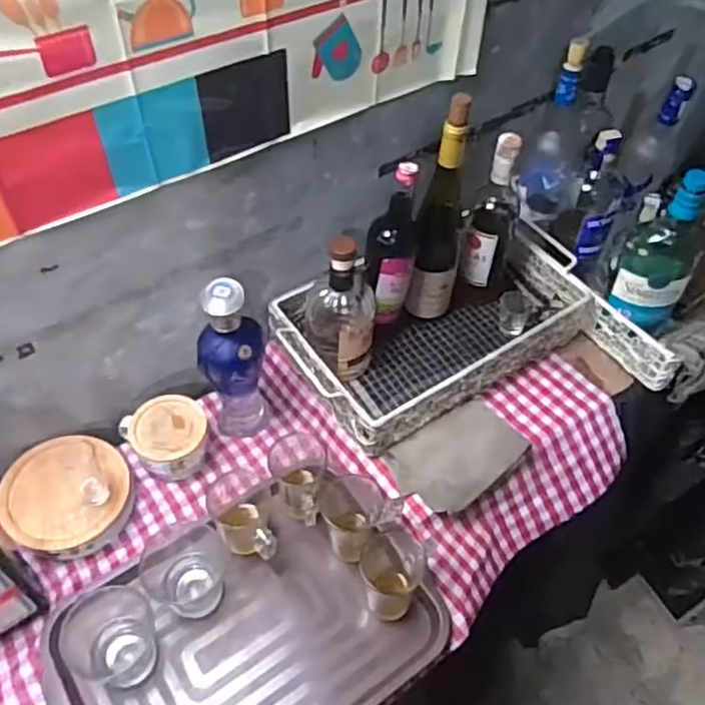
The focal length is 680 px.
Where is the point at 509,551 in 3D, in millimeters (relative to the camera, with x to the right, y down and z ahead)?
(210, 266, 906)

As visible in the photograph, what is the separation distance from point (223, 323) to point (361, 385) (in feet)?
0.78

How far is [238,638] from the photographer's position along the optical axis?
0.80 m

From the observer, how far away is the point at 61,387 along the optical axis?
831 millimetres

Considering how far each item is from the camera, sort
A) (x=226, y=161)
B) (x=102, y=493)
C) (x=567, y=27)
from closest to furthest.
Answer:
1. (x=226, y=161)
2. (x=102, y=493)
3. (x=567, y=27)

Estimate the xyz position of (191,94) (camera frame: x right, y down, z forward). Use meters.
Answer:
(-0.162, -0.260, 0.682)

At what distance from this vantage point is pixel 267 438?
94.9 centimetres

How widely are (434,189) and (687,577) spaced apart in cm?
96.7

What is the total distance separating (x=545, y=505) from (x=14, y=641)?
2.216ft

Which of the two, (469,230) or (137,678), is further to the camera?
(469,230)

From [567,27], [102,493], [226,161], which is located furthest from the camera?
[567,27]

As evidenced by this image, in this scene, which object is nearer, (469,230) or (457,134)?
(457,134)

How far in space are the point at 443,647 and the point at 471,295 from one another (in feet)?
1.61

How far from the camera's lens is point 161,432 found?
87.5 cm

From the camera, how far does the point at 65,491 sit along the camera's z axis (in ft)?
2.78

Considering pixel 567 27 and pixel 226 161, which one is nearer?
pixel 226 161

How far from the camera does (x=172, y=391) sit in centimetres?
93.3

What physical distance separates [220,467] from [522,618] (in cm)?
86.7

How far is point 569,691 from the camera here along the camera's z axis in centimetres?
136.3

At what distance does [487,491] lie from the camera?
0.87 meters

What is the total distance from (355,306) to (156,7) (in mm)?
433

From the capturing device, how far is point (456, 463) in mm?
890

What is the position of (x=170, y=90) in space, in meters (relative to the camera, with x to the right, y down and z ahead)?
(-0.180, -0.259, 0.668)
